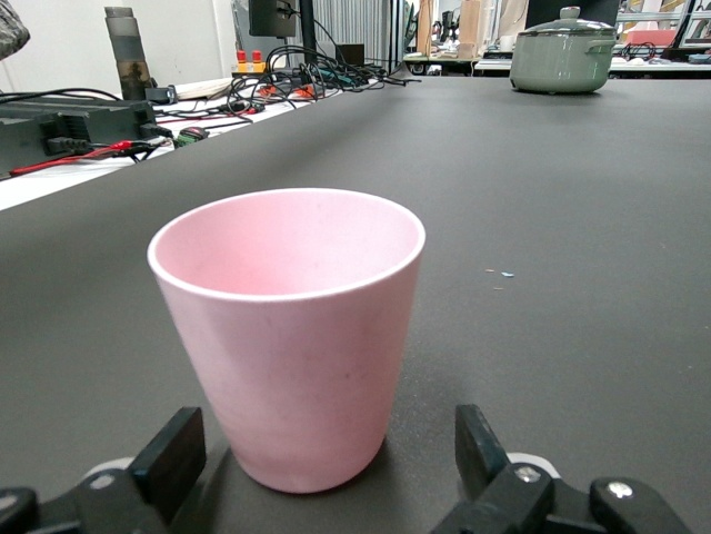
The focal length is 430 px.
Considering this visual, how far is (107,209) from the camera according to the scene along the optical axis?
38.1 cm

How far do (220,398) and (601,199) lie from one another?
1.265ft

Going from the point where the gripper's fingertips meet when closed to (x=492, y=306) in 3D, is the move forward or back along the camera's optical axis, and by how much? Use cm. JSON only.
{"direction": "forward", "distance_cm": 7.1}

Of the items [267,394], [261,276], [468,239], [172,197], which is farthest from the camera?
[172,197]

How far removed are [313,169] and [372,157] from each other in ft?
0.29

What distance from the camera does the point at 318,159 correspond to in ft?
1.72

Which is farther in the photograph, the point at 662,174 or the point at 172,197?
the point at 662,174

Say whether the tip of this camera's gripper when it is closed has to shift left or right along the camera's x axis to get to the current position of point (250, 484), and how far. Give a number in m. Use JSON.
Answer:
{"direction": "left", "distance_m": 0.026}

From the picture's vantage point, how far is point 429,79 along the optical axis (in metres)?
1.51

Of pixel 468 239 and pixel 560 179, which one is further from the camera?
pixel 560 179

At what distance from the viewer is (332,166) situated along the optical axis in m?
0.50

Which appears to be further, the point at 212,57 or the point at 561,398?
the point at 212,57

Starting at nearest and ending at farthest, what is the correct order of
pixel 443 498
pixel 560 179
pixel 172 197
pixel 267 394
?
1. pixel 267 394
2. pixel 443 498
3. pixel 172 197
4. pixel 560 179

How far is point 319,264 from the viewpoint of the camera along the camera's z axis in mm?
161

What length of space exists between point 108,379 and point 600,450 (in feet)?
0.66

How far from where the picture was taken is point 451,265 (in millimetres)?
277

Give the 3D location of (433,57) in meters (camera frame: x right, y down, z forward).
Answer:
(0.507, -1.453, 2.904)

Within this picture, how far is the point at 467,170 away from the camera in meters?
0.48

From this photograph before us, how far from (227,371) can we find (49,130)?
1.952 feet

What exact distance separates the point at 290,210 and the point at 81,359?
0.13 m

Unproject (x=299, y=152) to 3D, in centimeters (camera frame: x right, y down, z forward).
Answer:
(-7.7, -15.3, 55.5)

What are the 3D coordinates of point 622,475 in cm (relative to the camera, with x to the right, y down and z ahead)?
(8.8, 6.8, 14.3)

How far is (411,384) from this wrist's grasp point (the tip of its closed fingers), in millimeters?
40

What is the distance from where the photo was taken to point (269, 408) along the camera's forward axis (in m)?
0.11

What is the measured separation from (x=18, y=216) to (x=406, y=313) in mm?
403

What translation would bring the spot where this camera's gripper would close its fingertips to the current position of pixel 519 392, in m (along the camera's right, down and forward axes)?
(0.077, -0.012, 0.014)

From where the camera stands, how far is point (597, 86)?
108.6 centimetres
